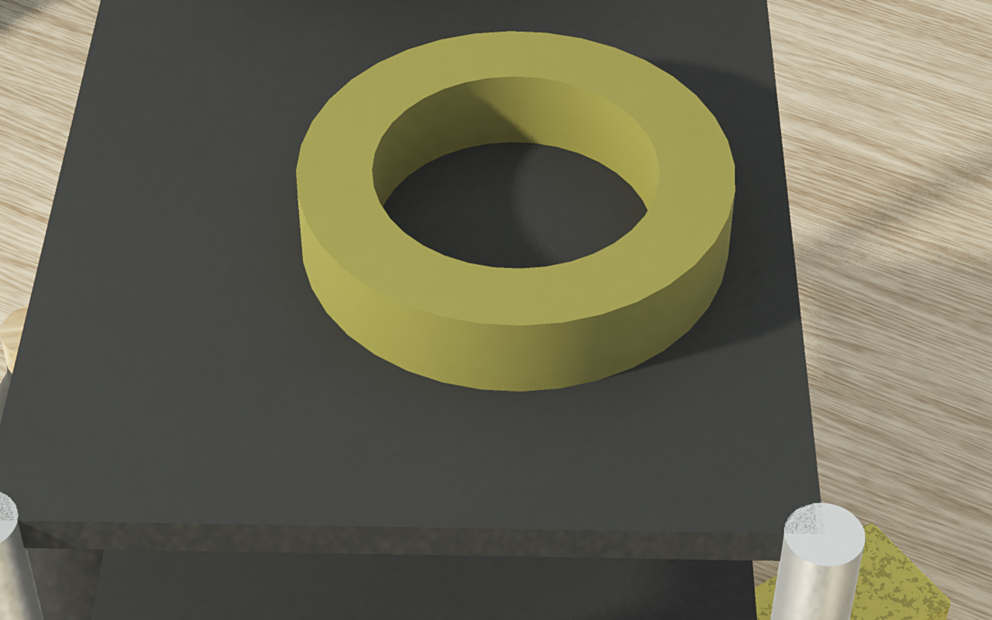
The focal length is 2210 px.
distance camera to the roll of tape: 55 centimeters.
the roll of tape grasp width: 11 centimeters.
